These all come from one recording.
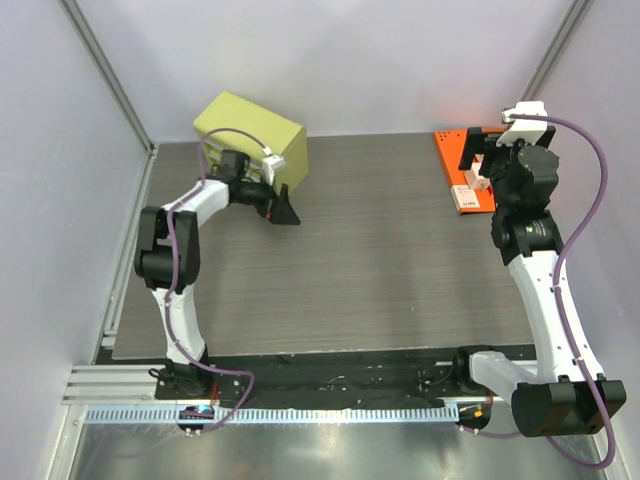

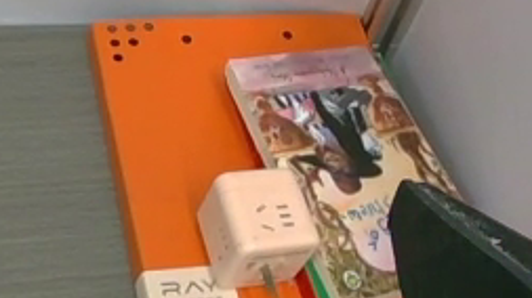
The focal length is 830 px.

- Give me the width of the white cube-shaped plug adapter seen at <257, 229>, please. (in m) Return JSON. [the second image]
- {"estimate_m": 0.070}
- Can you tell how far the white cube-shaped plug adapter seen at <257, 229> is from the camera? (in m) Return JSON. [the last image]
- {"estimate_m": 0.500}
